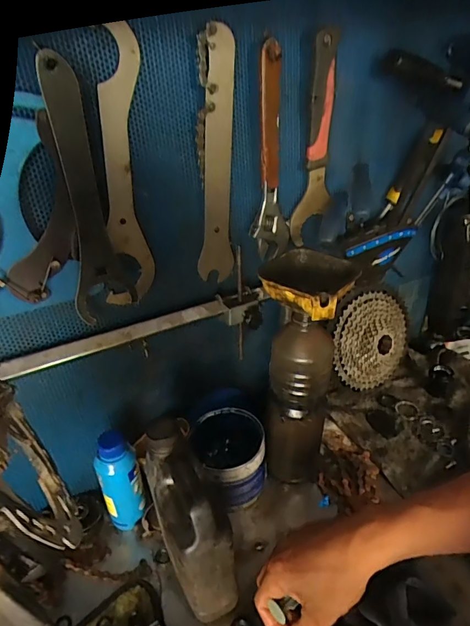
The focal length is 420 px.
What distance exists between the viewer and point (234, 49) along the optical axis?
421 mm

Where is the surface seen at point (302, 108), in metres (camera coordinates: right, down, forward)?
(0.079, -0.236, 0.489)

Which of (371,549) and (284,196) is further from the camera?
(284,196)

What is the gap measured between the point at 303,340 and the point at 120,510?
1.030 ft

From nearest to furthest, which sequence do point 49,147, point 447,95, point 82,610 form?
point 49,147 < point 82,610 < point 447,95

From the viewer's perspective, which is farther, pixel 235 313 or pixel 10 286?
pixel 235 313

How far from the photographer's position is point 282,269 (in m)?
0.473

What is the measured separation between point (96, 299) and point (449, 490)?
0.398m

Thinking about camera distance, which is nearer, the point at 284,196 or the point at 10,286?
the point at 10,286

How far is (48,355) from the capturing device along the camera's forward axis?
443 millimetres

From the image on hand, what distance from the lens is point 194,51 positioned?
0.410 metres

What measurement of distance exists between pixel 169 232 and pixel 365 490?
0.427 m

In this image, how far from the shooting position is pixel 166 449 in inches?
17.10

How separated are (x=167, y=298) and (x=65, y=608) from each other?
369 millimetres

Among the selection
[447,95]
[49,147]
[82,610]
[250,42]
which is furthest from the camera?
[447,95]

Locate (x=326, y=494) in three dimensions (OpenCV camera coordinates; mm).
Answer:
(127, 251, 584)

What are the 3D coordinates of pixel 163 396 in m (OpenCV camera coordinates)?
(-0.098, 0.115, 0.583)

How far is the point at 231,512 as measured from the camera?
1.842 ft

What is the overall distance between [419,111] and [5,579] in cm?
67.0

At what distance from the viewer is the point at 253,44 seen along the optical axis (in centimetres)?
43.2

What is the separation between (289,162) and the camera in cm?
52.3

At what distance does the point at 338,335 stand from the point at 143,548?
41.0 centimetres

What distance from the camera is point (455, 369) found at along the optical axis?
0.743m
